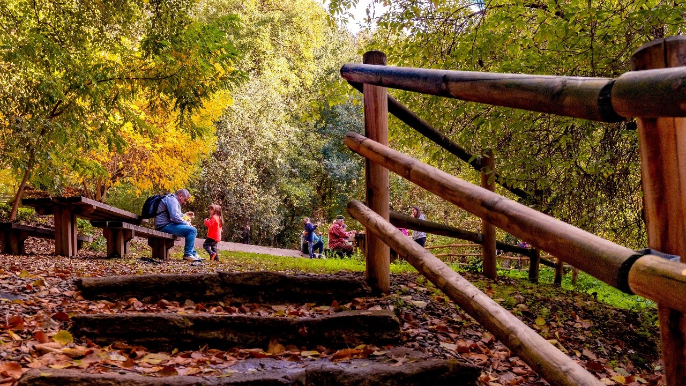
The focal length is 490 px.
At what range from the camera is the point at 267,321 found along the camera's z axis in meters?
2.81

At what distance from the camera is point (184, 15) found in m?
6.97

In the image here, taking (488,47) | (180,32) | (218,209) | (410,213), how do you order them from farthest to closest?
(410,213)
(218,209)
(180,32)
(488,47)

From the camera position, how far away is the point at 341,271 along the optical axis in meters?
5.71

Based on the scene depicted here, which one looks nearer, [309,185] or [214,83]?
[214,83]

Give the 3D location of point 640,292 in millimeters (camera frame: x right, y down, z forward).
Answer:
(821, 274, 1353)

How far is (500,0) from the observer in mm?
5750

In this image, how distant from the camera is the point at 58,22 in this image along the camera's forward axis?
7863mm

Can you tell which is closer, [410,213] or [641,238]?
[641,238]

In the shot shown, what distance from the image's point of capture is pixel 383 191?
365cm

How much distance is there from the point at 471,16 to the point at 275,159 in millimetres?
17772

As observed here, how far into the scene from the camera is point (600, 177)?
5129mm

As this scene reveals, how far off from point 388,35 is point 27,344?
5804 mm

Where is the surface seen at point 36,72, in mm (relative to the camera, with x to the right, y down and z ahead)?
(-4987, -1959, 7988)

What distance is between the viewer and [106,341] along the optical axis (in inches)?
105

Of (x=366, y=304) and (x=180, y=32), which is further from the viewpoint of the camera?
(x=180, y=32)

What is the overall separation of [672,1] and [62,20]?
27.7 ft

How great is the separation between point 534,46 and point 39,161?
7.12 meters

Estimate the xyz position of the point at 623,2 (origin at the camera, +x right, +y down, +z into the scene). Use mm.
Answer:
(2807, -1904, 4918)

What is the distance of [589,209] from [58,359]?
16.4ft

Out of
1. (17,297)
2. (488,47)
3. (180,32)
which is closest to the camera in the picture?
(17,297)

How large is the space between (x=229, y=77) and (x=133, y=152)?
10098 mm

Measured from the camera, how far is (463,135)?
17.9 feet
